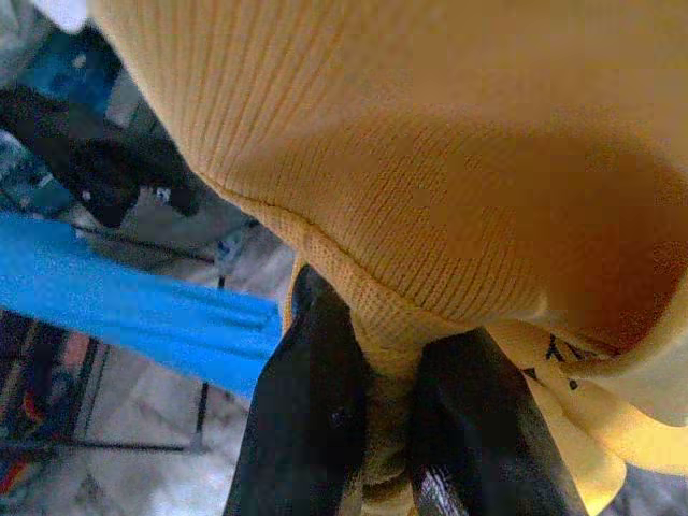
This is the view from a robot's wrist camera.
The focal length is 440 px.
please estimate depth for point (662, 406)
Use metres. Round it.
0.07 metres
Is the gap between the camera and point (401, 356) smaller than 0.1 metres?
yes
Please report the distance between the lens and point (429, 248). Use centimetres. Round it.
6 centimetres
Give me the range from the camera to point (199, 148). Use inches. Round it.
2 inches
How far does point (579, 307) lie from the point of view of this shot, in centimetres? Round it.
6 centimetres
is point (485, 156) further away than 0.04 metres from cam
yes
